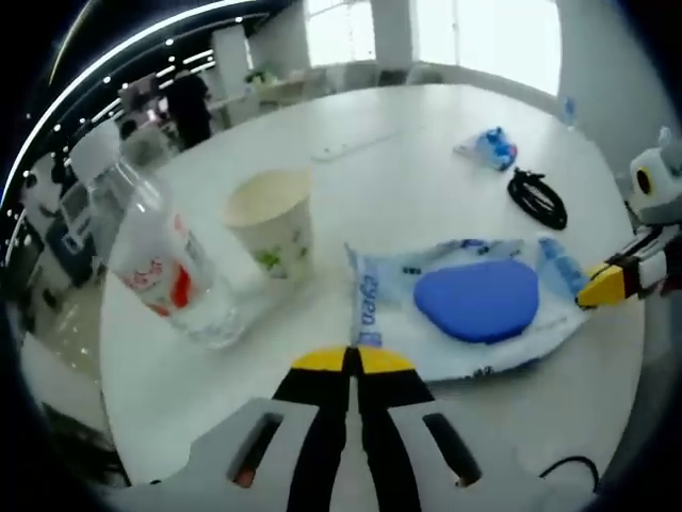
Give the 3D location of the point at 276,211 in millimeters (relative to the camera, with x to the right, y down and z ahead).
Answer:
(-46, -24, 134)

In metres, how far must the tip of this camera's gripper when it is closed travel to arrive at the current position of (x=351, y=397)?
0.04

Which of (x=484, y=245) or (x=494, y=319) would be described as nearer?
(x=494, y=319)

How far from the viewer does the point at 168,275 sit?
0.09 m

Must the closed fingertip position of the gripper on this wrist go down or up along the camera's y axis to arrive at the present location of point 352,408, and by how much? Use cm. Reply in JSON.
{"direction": "down", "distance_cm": 5.1}

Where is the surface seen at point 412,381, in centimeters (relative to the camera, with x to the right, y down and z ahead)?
(2.3, 4.9, 7.3)

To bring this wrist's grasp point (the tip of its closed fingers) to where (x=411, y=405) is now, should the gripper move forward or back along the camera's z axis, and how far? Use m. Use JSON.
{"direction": "back", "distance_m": 0.067}

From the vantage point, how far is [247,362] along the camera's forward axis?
0.14 m

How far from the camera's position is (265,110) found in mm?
2422

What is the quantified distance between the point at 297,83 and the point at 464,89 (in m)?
1.93

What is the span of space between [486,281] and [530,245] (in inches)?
2.93

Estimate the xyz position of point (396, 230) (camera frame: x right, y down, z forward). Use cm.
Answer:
(4.6, -1.9, 22.3)

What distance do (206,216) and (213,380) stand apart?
23.8 cm

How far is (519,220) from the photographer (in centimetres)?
22.0

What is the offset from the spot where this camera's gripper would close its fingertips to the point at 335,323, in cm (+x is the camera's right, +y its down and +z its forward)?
(-0.9, 0.5, 3.9)

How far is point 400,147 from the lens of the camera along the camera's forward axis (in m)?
0.36

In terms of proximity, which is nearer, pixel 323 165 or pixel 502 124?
pixel 323 165

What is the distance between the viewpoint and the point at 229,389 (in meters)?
0.13

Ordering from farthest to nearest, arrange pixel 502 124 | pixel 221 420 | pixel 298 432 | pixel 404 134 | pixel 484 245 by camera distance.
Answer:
1. pixel 502 124
2. pixel 404 134
3. pixel 484 245
4. pixel 221 420
5. pixel 298 432

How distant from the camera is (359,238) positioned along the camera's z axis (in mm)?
221

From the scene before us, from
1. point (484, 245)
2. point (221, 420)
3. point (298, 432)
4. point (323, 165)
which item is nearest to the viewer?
point (298, 432)

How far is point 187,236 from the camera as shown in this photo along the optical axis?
10.5 centimetres

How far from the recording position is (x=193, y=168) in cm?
45.2

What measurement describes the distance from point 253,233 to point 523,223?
28.5 cm

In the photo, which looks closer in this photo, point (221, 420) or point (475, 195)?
point (221, 420)

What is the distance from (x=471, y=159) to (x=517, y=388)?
353mm

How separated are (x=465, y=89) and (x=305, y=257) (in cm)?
171.2
